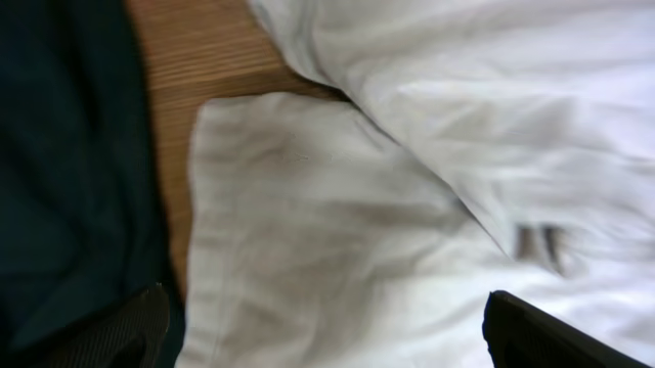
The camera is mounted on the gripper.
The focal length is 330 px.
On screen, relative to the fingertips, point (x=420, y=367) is lower.
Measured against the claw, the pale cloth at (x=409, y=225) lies right.
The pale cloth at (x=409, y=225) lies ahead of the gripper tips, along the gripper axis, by 4.4 inches.
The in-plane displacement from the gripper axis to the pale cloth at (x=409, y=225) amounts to 2.1 inches to the right and 1.8 inches down.
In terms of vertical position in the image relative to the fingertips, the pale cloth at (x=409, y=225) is further up.
